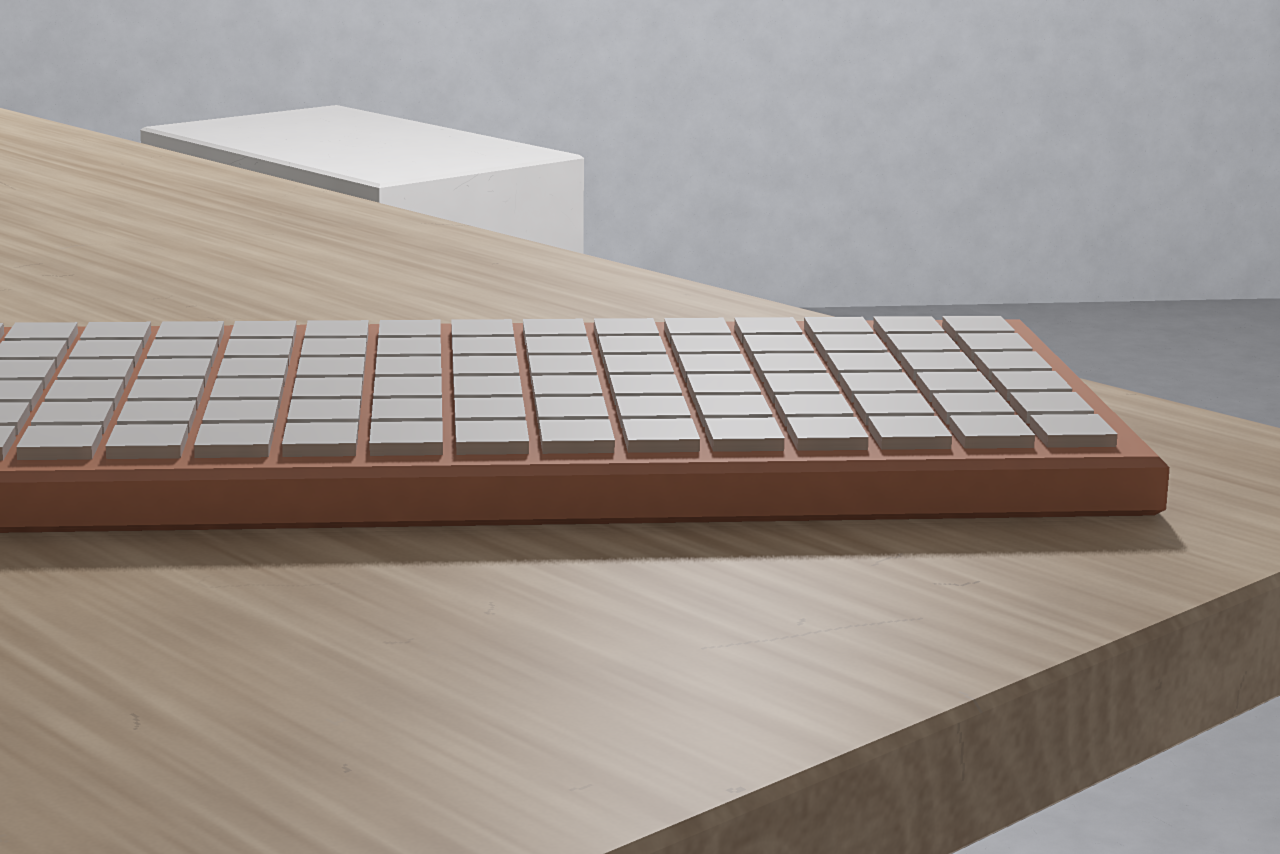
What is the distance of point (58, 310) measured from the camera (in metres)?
0.683

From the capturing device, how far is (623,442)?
1.690 feet

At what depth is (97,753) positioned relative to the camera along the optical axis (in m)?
0.387

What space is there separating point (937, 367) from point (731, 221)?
3373 mm

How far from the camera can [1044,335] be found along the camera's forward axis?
3824mm

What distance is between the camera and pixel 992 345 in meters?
0.591

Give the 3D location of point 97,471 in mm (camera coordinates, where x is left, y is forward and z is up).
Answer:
(116, 490, -10)

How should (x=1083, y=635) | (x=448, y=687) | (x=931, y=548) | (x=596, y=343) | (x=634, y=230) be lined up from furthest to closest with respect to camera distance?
(x=634, y=230), (x=596, y=343), (x=931, y=548), (x=1083, y=635), (x=448, y=687)

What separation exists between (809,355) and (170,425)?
16.4 cm

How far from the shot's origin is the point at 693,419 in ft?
1.750

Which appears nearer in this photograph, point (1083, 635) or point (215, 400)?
point (1083, 635)

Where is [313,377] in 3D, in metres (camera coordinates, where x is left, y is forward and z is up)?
(0.079, 0.555, 0.012)

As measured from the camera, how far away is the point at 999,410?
0.534 meters

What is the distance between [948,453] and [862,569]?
0.151ft

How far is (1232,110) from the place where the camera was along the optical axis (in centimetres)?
399.5

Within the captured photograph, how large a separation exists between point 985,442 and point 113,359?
215 mm

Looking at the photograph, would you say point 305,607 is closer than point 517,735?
No

